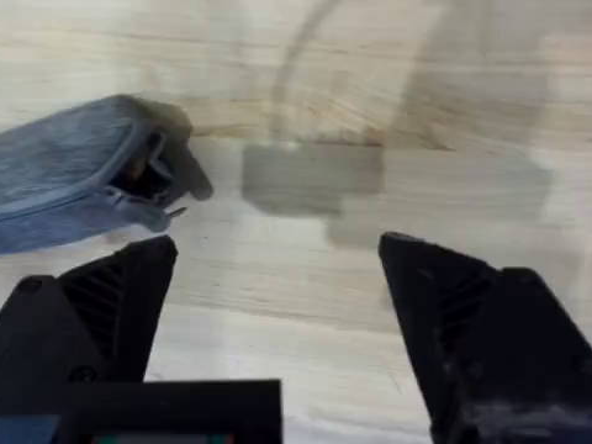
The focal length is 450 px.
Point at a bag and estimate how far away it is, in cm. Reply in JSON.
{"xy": [80, 174], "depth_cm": 25.9}
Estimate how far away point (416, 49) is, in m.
0.27
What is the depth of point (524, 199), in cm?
28.1
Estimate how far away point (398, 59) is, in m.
0.27
